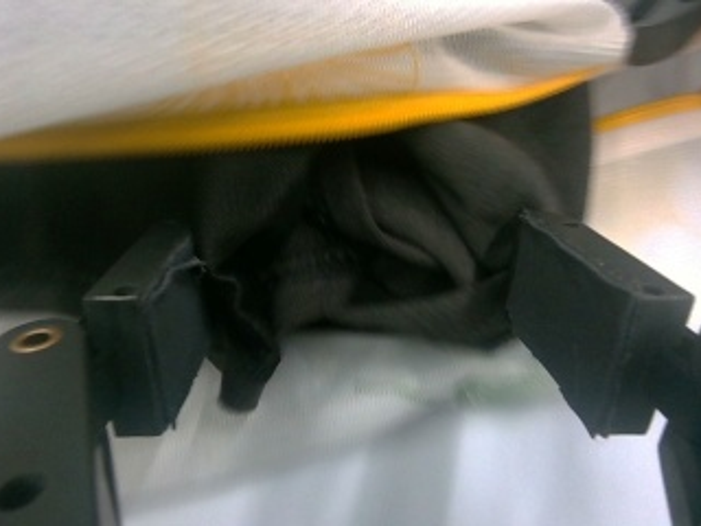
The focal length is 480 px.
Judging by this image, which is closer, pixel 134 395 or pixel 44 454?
pixel 44 454

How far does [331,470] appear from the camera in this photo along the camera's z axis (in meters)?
0.11

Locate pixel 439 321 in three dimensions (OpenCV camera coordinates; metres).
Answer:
(0.024, 0.016, 0.130)

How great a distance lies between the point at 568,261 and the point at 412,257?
1.67 inches

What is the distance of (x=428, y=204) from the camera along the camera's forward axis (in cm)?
12.4

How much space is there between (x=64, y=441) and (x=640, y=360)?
0.284 feet

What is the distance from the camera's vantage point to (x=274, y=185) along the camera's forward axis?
0.362 ft

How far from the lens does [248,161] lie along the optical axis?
10.7 centimetres

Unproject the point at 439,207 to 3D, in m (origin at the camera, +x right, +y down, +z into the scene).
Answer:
(0.023, -0.015, 0.125)

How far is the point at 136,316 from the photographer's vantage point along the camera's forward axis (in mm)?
79

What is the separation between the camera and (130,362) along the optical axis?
0.267ft

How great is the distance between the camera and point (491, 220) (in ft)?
0.41

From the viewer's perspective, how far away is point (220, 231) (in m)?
0.11

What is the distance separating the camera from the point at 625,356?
0.08 m

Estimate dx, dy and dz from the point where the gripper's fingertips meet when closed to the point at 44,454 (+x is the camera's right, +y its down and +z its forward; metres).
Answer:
(-0.038, 0.028, -0.052)

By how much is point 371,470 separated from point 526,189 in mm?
78

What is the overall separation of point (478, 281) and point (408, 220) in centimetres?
2.5

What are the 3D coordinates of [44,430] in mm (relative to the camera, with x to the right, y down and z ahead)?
(-39, 21, 59)

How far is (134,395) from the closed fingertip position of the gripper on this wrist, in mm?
54

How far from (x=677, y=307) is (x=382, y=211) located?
66 mm

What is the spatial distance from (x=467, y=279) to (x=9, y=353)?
0.10 metres
